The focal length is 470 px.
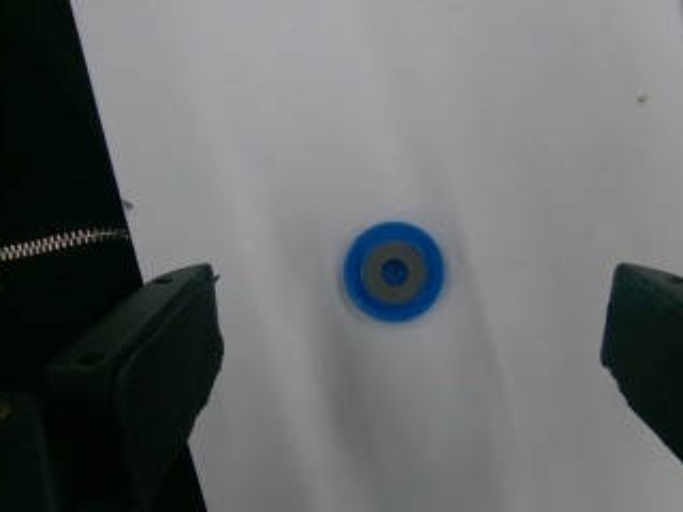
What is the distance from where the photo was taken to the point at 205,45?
142 mm

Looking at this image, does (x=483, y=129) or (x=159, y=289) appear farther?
(x=483, y=129)

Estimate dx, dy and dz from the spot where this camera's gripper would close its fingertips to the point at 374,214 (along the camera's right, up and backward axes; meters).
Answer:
(-0.005, 0.019, -0.029)

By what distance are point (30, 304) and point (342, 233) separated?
11.6 cm

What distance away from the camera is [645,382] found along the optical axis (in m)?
0.080

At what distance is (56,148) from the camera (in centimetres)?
16.6

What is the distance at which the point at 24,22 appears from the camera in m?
0.161

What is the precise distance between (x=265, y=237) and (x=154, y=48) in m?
0.067

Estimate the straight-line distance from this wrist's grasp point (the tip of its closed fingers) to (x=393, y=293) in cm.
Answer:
2.5

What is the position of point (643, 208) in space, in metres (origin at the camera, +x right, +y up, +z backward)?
(0.091, 0.014, -0.133)

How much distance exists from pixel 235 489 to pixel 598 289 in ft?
0.424

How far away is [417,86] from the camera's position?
137mm

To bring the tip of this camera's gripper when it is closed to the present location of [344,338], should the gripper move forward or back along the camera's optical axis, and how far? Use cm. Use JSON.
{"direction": "forward", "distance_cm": 3.2}

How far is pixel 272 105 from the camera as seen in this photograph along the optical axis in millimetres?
142

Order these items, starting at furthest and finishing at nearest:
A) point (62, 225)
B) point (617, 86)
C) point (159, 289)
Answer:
point (62, 225)
point (617, 86)
point (159, 289)

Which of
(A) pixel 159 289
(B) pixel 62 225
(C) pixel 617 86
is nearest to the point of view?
(A) pixel 159 289

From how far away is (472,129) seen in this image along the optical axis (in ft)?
0.448

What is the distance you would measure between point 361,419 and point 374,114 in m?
0.094

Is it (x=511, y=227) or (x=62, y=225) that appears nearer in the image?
(x=511, y=227)

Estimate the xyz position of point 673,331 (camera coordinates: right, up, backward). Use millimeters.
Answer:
(54, -12, -72)

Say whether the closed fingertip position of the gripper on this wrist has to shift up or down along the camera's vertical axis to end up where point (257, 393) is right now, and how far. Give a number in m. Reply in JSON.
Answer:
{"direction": "down", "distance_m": 0.037}

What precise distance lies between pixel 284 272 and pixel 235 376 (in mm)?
36

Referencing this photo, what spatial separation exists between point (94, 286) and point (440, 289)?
0.120 metres

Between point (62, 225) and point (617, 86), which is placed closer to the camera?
point (617, 86)

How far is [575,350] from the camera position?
0.451 ft

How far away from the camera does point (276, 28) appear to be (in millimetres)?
140

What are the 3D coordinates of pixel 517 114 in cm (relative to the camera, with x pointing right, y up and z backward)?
(5.3, 4.2, -13.5)
